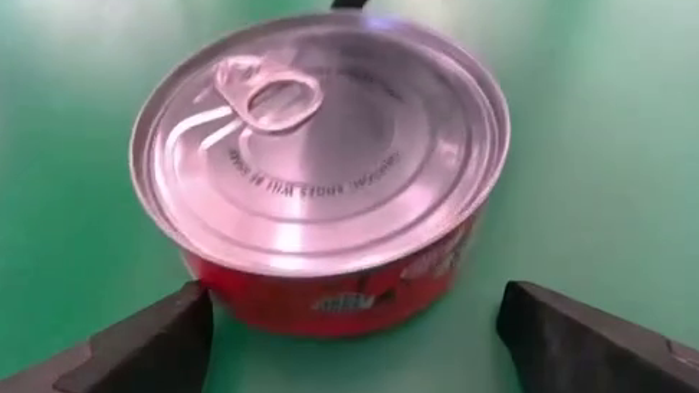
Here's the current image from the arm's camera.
- how much distance between gripper fingers and the red-labelled tin located at (321, 137)
(in inches)
= 1.6
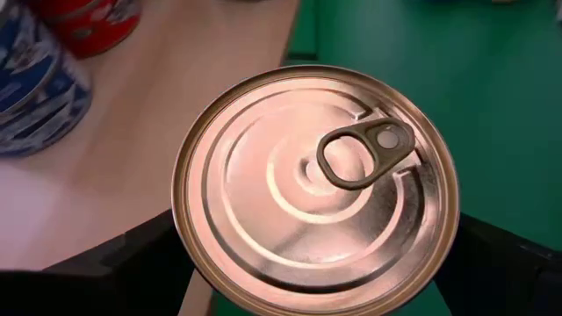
- how much distance between gripper fingers and the blue-label tin located at (57, 106)
(in inches)
= 6.7
